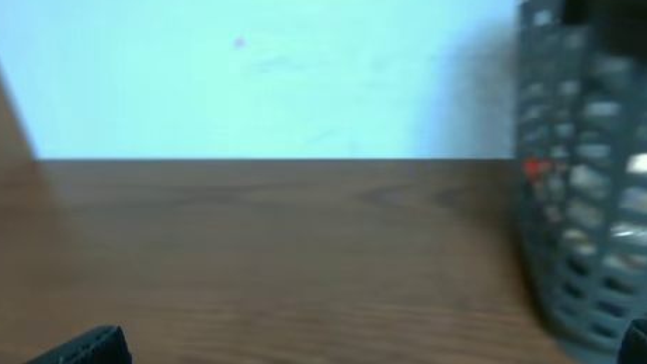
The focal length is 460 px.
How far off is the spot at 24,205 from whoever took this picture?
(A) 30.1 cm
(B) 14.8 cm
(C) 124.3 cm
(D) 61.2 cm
(D)
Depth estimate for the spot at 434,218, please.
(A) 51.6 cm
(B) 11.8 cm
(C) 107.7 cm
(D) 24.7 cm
(A)
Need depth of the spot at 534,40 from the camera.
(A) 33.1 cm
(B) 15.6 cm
(A)
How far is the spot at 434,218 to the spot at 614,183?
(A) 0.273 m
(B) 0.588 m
(A)
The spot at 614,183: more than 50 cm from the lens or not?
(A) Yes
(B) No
(B)
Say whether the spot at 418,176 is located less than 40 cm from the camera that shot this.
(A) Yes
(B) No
(B)
